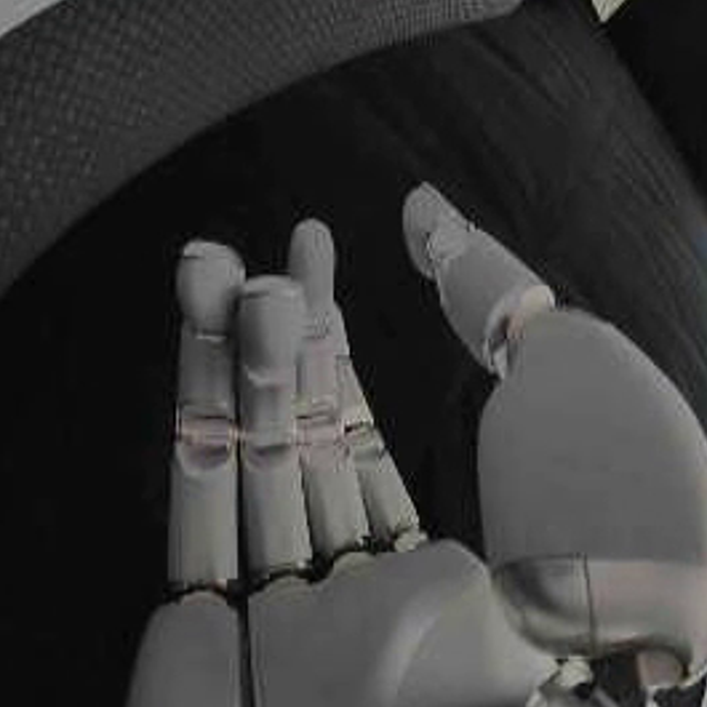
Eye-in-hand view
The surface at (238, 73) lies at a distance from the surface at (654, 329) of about 48.0 in.
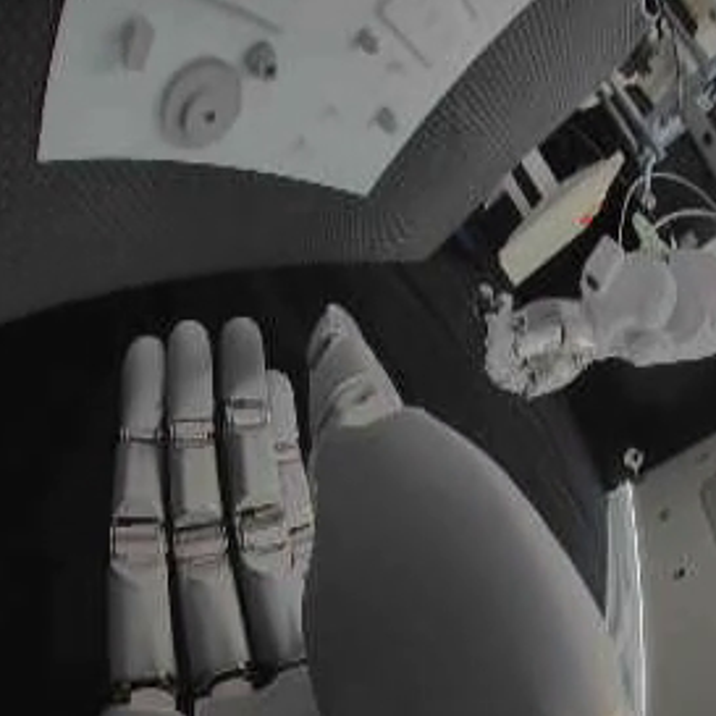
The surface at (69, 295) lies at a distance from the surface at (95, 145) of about 5.1 in.
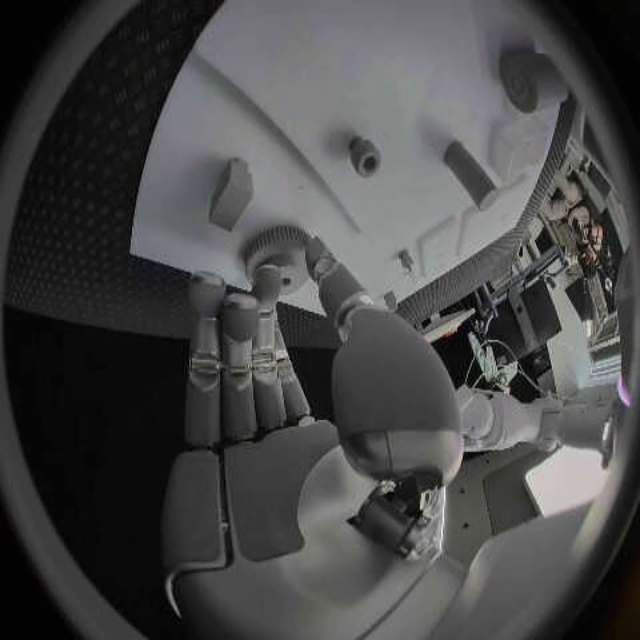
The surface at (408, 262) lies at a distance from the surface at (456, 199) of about 3.0 in.
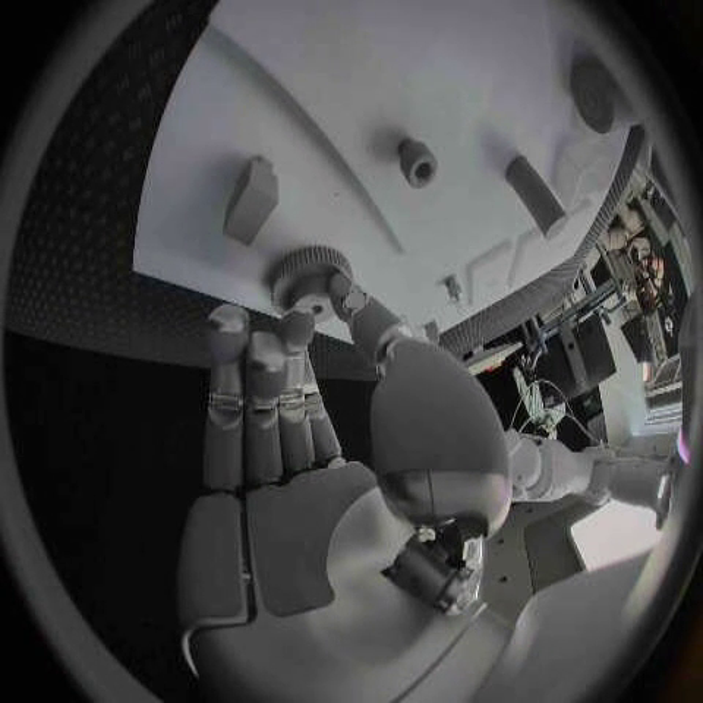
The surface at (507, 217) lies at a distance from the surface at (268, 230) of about 6.5 in.
